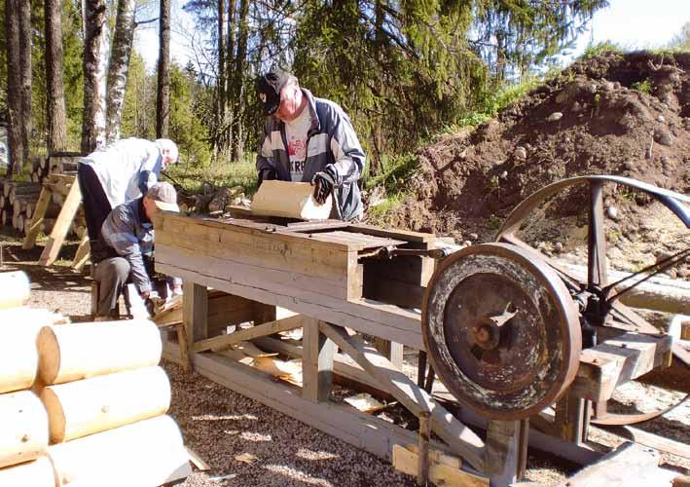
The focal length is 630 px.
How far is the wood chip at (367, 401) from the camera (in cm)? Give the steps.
Opposite edges: (343, 399), (385, 406)
True span ≈ 29.3 cm
Span in the image = sqrt((385 - 343)^2 + (406 - 399)^2) = 43 px
Depth = focal length * true span / span in the image = 630 * 29.3 / 43 = 429.3 cm
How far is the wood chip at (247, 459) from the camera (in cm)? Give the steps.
Opposite edges: (235, 455), (256, 460)
True span ≈ 12.1 cm
Span in the image = sqrt((256 - 235)^2 + (460 - 455)^2) = 22 px
Depth = focal length * true span / span in the image = 630 * 12.1 / 22 = 346.5 cm
